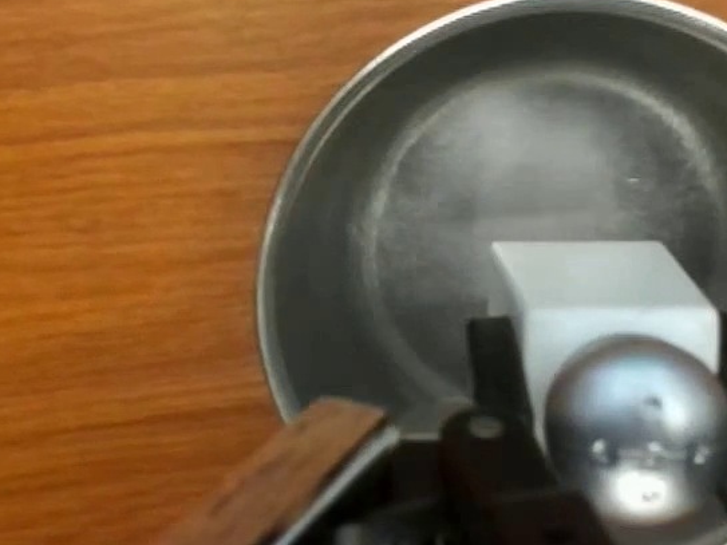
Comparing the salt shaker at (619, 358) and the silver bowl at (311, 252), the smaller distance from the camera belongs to the salt shaker.
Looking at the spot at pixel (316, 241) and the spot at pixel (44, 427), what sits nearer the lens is the spot at pixel (316, 241).
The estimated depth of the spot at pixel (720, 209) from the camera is 8.3in.
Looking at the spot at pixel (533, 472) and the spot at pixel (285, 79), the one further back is the spot at pixel (285, 79).
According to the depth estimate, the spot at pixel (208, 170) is 9.3in from the camera.
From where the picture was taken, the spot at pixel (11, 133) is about 9.4in away.
